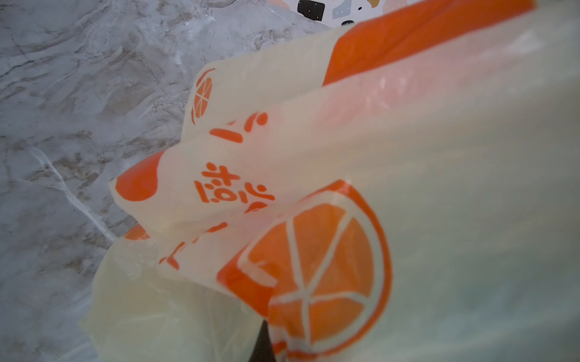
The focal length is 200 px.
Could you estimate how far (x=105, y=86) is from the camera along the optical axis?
0.238m

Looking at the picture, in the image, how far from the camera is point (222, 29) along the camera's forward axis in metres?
0.325

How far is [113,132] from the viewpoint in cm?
22.6

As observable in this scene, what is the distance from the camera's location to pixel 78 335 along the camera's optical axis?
17.0 cm

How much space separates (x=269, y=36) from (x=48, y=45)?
0.943 feet

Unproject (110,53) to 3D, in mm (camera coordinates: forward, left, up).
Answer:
(251, 218, 157)

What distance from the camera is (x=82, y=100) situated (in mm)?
225

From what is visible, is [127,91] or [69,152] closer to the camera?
[69,152]

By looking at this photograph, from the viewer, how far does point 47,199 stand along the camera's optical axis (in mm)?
190

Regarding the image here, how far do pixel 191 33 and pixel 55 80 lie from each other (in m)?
0.173

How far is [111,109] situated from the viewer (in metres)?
0.232

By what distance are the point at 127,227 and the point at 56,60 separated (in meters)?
0.199

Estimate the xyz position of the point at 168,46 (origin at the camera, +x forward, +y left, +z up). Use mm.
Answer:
(282, 164, 185)

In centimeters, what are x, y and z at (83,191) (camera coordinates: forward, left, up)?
(20.1, 20.2, -0.2)

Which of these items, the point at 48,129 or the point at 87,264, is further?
the point at 48,129

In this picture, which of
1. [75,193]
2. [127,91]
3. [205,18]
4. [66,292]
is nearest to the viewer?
[66,292]

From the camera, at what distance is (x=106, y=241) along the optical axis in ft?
0.642

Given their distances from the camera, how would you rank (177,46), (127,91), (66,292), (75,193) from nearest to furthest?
1. (66,292)
2. (75,193)
3. (127,91)
4. (177,46)

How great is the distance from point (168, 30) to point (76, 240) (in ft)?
0.909

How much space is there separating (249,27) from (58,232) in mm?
367

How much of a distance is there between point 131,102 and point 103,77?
0.132ft

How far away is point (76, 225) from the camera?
7.54 inches

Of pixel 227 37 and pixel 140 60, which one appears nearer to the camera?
pixel 140 60
